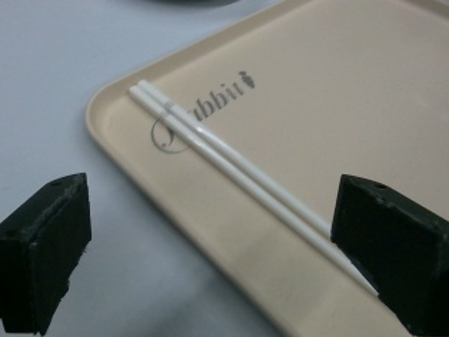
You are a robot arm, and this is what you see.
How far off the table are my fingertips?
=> The drop is 6.2 centimeters.
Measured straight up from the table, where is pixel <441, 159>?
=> Its height is 0.0 centimeters.
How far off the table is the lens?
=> The camera is at 15.9 centimeters.
